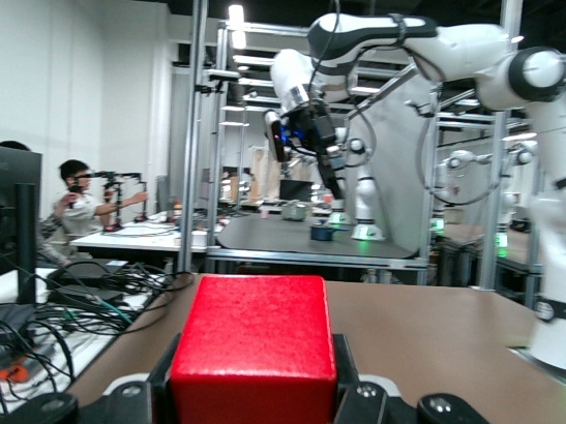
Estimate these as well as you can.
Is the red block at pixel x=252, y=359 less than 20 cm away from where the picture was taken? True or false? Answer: true
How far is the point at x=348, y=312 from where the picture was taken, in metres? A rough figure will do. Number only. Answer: 1.22
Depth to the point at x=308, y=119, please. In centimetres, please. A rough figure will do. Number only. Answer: 87
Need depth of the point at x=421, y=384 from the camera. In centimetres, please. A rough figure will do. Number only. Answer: 79
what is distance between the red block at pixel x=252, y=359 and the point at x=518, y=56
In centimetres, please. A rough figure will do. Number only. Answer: 90
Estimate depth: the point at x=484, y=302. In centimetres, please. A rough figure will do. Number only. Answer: 142
